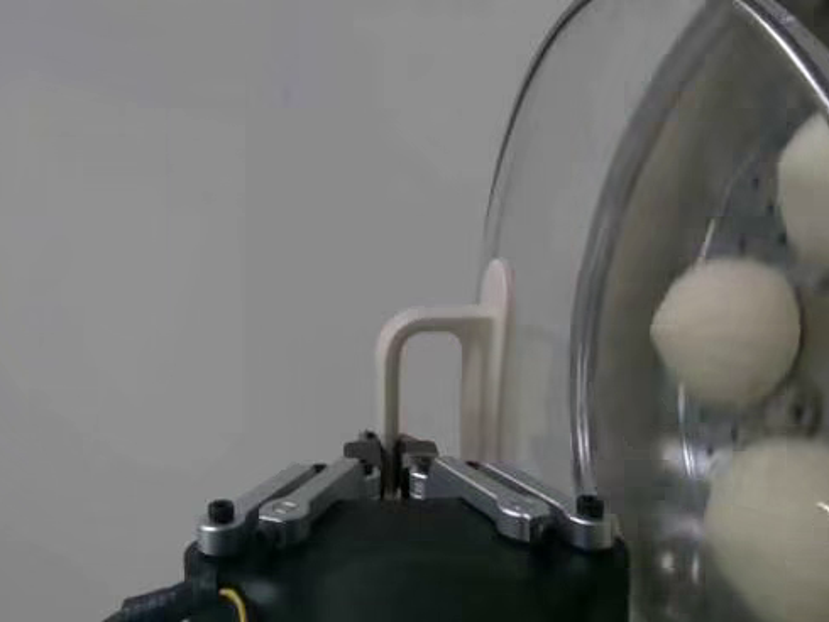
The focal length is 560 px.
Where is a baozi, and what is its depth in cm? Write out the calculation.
Location: (726, 332)
Endpoints: (678, 383), (785, 275)
Size in pixels = √((785 - 678)² + (383 - 275)²) = 152 px
True size ≈ 7.4 cm
Depth = focal length × true size / size in pixels = 560 × 7.4 / 152 = 27.3 cm
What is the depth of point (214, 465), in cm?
53.4
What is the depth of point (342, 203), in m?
0.519
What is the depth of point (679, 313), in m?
0.291
